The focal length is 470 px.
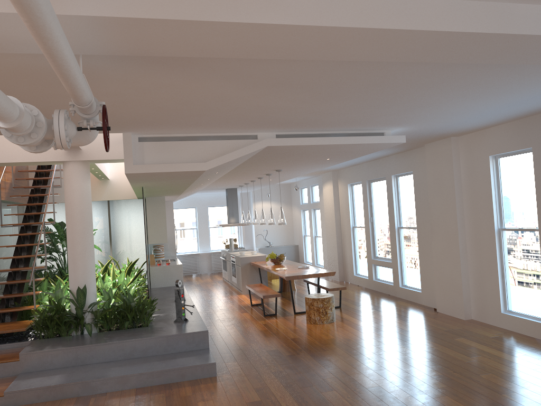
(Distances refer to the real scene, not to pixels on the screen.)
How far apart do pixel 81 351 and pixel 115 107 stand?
2976 millimetres

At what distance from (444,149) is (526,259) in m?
2.03

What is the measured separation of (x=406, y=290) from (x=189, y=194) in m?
6.40

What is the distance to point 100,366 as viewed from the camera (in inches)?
207

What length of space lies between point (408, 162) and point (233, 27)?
21.8 ft

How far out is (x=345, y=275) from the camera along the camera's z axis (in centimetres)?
1140

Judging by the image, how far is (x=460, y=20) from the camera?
251 centimetres

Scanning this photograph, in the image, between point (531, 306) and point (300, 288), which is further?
point (300, 288)

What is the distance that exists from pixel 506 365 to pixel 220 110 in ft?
12.9

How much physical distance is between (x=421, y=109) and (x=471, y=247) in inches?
114

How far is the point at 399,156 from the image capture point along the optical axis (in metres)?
8.65

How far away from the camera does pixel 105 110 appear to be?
2630 mm

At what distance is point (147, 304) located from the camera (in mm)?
6289

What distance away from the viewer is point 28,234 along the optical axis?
24.2 feet

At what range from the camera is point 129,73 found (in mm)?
3084

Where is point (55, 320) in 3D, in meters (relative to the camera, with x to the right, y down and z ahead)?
(-2.63, 1.43, 5.74)

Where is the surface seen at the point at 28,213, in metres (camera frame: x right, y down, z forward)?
(-4.00, 0.18, 7.76)

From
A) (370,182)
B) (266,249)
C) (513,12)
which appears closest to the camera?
(513,12)

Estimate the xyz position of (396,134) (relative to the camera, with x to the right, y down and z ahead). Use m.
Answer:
(1.71, -0.93, 6.34)

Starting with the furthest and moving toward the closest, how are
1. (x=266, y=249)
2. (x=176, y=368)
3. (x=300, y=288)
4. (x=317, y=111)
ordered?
(x=266, y=249) > (x=300, y=288) > (x=176, y=368) > (x=317, y=111)

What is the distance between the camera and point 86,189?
607 centimetres

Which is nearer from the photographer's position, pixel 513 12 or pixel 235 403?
pixel 513 12

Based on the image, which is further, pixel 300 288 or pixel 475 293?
pixel 300 288
